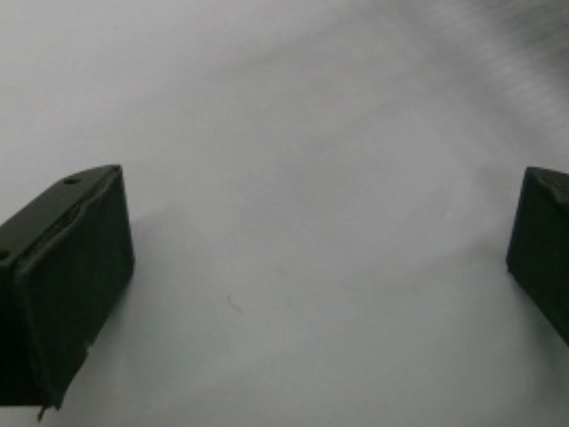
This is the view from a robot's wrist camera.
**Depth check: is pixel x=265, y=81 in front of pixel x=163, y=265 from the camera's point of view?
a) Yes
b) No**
b) No

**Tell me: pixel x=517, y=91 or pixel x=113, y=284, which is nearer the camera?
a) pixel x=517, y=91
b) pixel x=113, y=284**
b) pixel x=113, y=284

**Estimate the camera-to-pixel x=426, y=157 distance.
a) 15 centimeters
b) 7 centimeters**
a) 15 centimeters

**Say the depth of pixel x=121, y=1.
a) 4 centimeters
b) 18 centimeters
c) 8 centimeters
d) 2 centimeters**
b) 18 centimeters

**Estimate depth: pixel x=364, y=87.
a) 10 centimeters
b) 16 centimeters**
b) 16 centimeters

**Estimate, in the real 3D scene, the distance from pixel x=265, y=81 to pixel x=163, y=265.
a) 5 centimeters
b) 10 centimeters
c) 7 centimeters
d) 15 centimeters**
c) 7 centimeters

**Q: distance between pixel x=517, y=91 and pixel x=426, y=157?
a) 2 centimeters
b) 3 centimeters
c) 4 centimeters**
c) 4 centimeters

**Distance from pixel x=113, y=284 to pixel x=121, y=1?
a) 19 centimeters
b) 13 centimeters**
b) 13 centimeters

